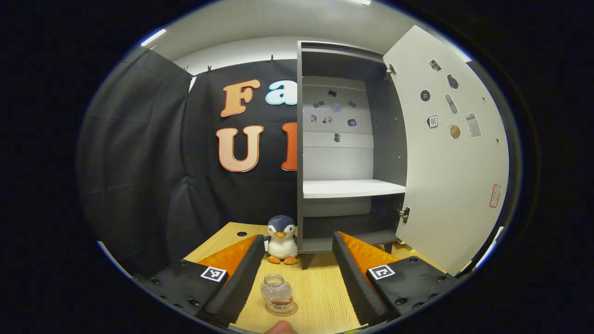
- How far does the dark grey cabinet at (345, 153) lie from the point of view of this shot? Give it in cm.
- 65.3 centimeters
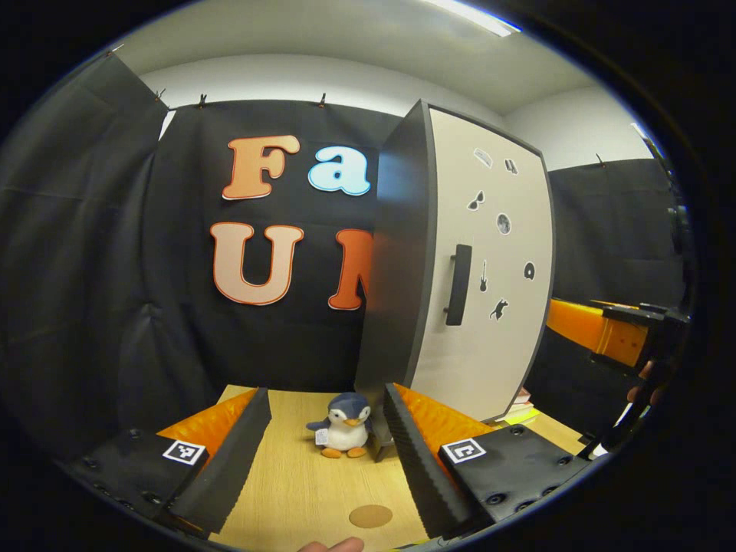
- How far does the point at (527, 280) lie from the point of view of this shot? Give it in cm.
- 46.4 centimeters
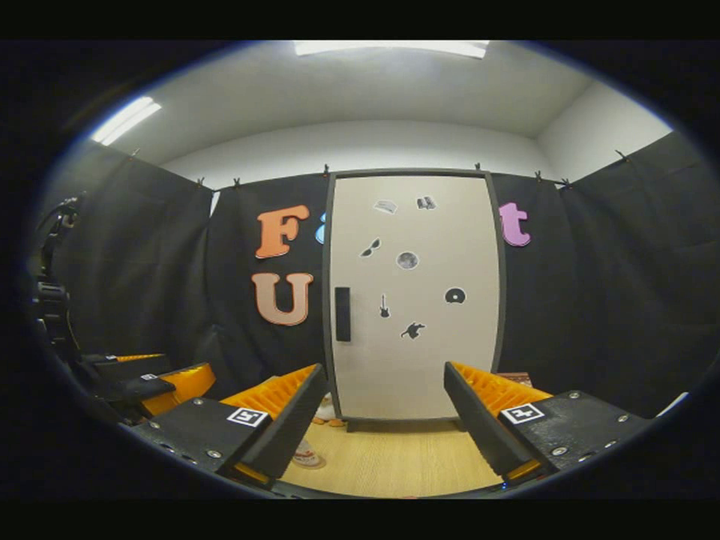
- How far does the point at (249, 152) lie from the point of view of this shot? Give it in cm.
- 162.1 centimeters
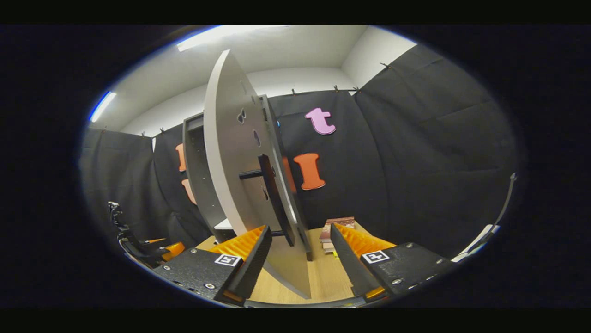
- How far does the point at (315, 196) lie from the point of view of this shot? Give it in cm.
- 113.2 centimeters
